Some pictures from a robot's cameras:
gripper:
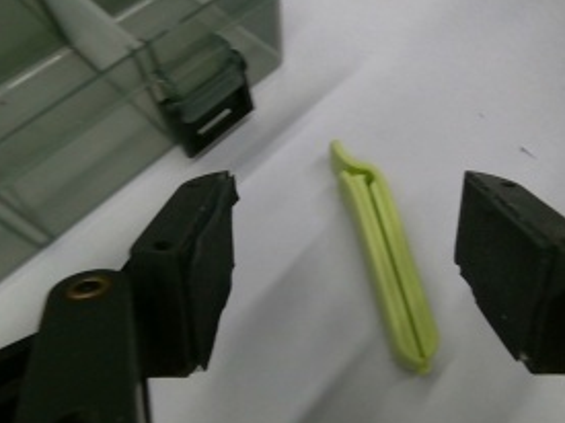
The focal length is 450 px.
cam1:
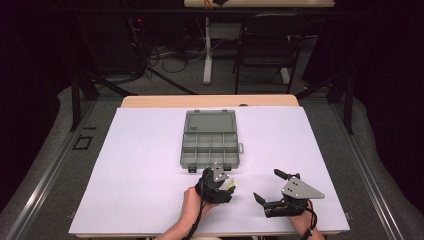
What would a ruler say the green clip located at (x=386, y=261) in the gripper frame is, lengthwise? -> 5.8 cm
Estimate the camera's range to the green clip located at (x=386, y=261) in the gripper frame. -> 11.5 cm
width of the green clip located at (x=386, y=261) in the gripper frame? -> 1.1 cm
